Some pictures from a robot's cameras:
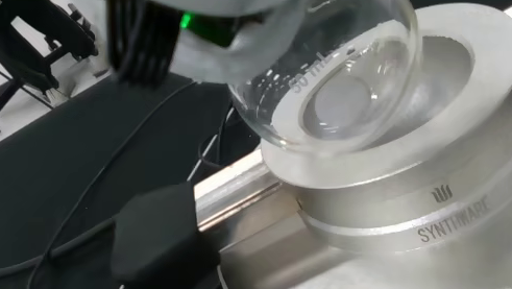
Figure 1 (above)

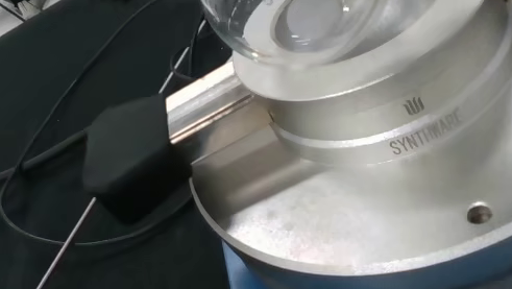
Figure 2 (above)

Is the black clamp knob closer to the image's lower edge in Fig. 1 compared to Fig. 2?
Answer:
Yes.
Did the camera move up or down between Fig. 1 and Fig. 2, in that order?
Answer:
Down.
